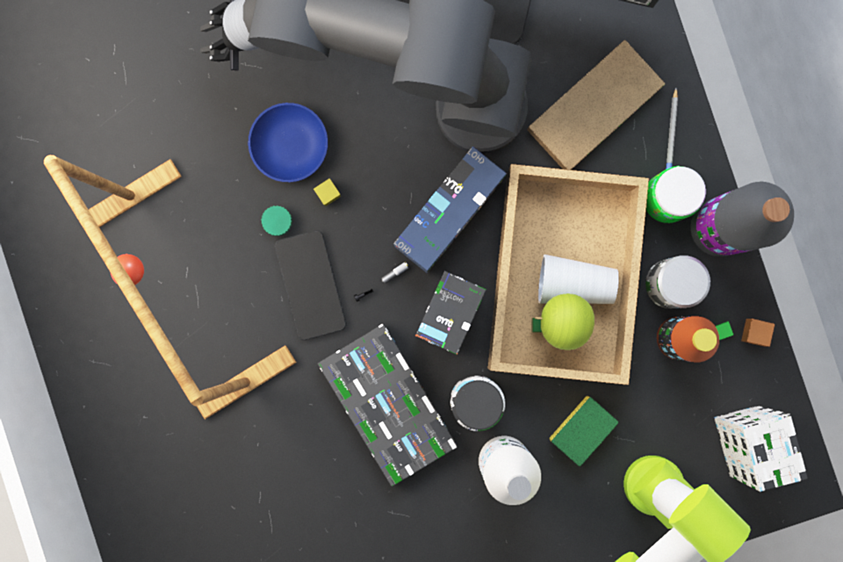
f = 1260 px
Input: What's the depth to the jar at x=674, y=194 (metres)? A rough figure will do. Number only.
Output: 1.8
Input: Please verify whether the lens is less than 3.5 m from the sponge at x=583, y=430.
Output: Yep.
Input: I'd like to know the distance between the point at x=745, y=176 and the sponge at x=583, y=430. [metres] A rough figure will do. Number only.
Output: 1.0
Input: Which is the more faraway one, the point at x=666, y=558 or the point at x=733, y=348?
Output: point at x=733, y=348
